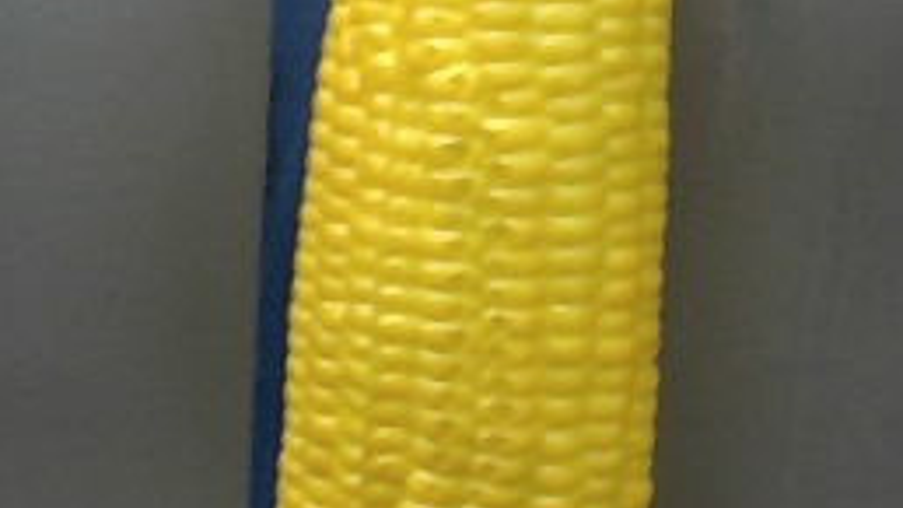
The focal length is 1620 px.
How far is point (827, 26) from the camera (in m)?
0.231
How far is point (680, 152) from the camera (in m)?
0.238
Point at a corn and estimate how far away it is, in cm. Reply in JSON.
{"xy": [484, 204], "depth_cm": 19.7}
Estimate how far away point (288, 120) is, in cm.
24.5
